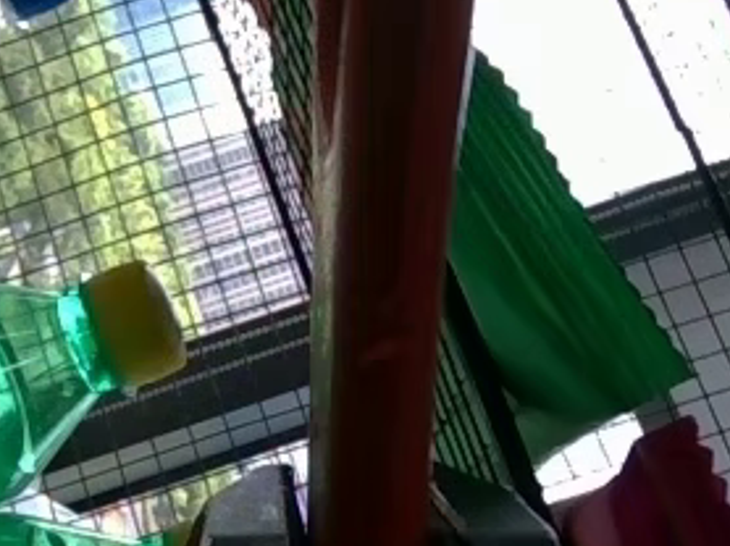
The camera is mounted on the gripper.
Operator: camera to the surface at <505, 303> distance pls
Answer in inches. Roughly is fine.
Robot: 5
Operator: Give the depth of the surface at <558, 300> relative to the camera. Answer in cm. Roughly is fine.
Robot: 13
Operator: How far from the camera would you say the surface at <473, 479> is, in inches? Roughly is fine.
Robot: 3
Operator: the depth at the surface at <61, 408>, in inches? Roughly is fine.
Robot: 10
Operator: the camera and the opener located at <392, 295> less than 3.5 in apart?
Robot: yes
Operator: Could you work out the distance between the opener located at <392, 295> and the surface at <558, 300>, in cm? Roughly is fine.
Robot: 7
